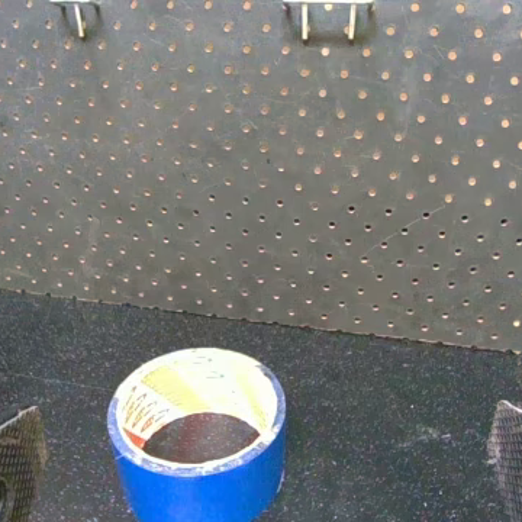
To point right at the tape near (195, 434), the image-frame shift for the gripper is down.
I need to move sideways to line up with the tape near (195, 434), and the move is 4.9 centimetres left.
